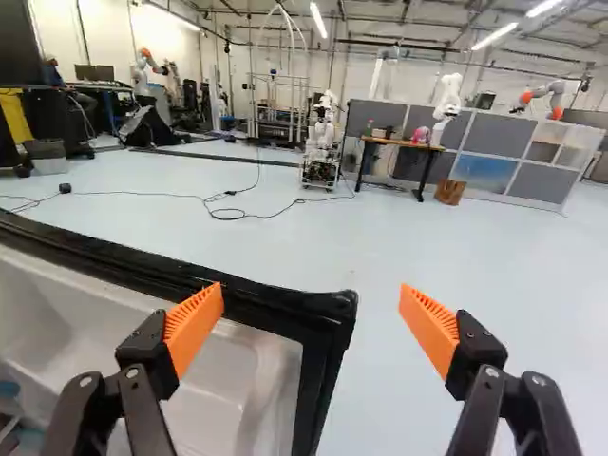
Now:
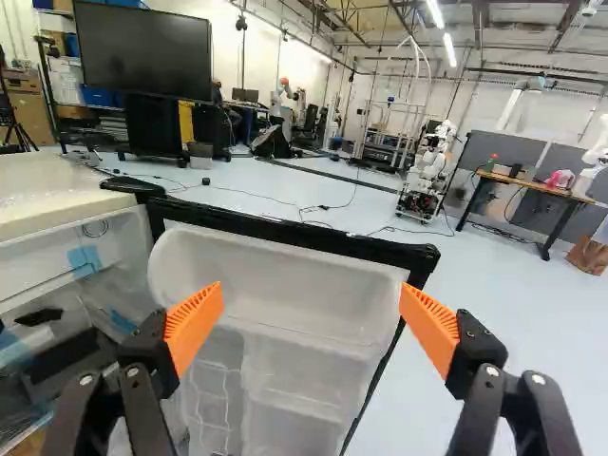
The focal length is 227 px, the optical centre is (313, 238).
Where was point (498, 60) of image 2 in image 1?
[361, 31]
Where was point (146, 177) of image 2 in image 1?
out of view
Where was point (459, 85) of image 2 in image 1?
[333, 57]
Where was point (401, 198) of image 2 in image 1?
[304, 170]
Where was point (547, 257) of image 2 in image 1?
[421, 200]
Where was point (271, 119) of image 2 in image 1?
[138, 99]
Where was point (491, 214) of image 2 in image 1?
[378, 172]
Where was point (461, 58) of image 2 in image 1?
[330, 29]
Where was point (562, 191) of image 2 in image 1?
[423, 144]
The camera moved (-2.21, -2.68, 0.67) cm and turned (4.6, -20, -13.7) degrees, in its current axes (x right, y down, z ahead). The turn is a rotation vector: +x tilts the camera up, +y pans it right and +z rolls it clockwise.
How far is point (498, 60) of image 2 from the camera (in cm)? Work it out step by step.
Match in image 1: (361, 31)
Lens distortion: too large to triangulate
Depth by eye ≈ 598.8 cm
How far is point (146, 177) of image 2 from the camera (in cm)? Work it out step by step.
Match in image 1: out of view, so can't triangulate
Depth by eye ≈ 295.9 cm
